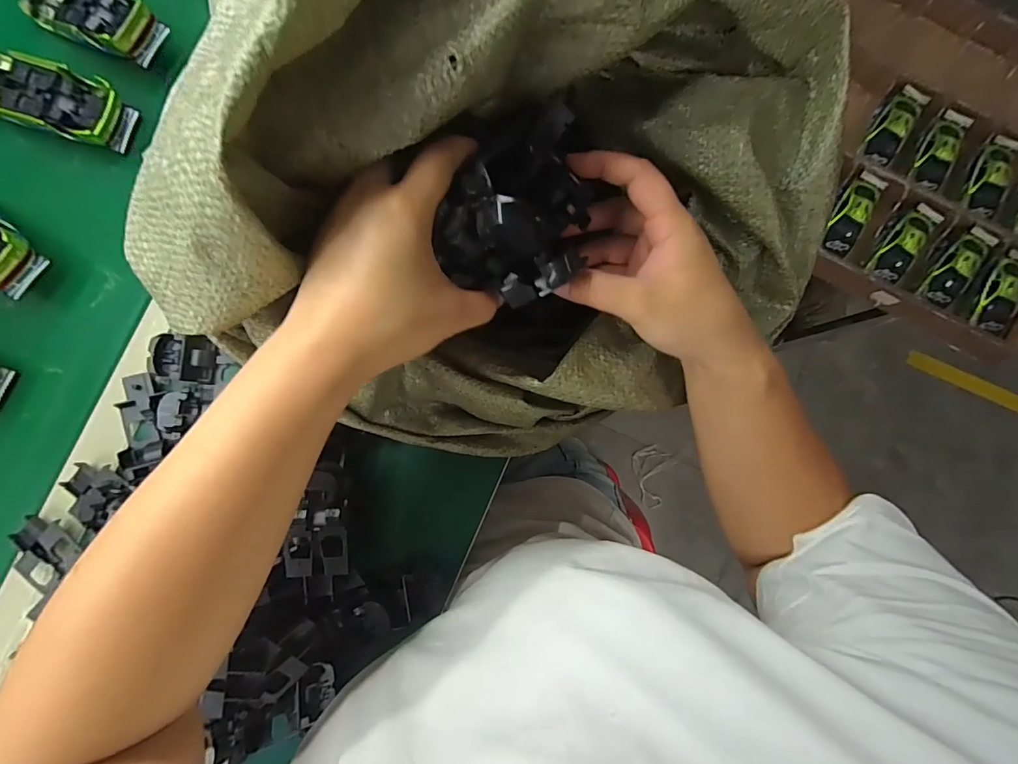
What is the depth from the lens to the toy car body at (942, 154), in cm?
64.6
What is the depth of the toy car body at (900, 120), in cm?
64.1
